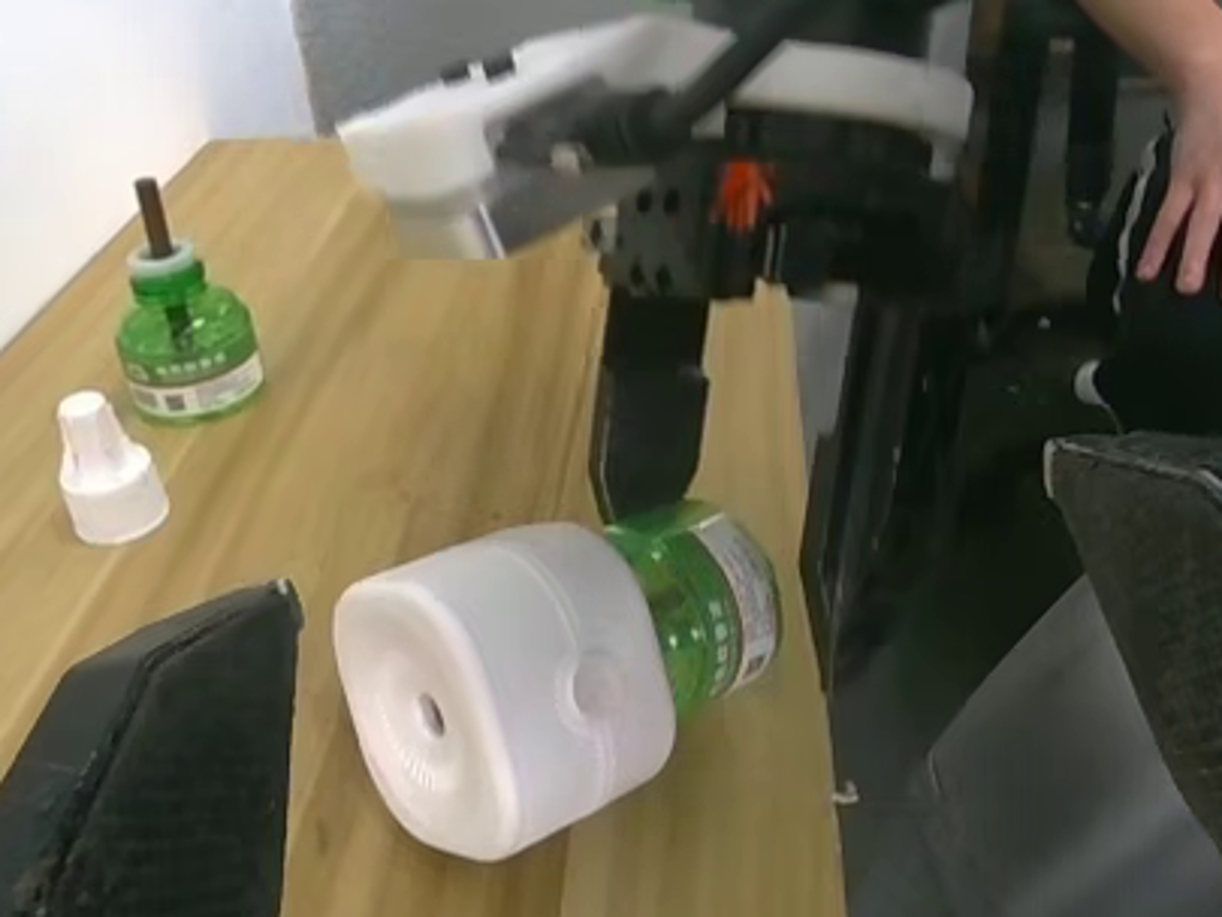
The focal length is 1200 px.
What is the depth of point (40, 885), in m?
0.064
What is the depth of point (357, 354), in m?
0.418
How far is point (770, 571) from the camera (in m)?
0.261
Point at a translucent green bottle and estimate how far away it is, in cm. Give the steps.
Location: (704, 574)
Edges: (672, 511), (742, 684)
Size in pixels = √((742 − 672)² + (684 − 511)²) = 187 px
Physical size ≈ 4.0 cm
Depth = focal length × physical size ÷ size in pixels = 1200 × 4.0 ÷ 187 = 25.7 cm
